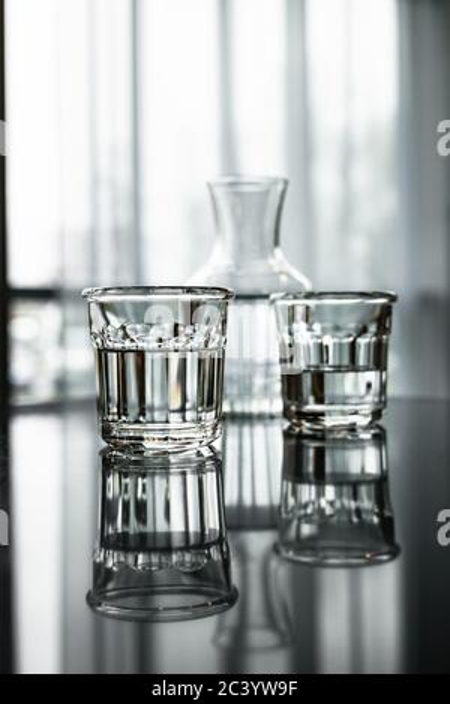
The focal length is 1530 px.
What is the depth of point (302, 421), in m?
1.009
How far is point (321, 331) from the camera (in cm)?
99.9
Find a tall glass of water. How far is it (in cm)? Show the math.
Position in the image: (159, 364)
Opposite edges: (155, 286), (164, 450)
Apparent span = √((164 - 155)² + (450 - 286)²) = 164 px
Actual span ≈ 9.3 cm
Distance = focal length · actual span / apparent span = 1530 · 9.3 / 164 = 86.8 cm
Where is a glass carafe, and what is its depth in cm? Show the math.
Position in the image: (252, 286)
Opposite edges: (246, 178), (255, 412)
Apparent span = √((255 - 246)² + (412 - 178)²) = 234 px
Actual span ≈ 17.7 cm
Distance = focal length · actual span / apparent span = 1530 · 17.7 / 234 = 115.7 cm
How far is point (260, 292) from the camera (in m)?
1.156
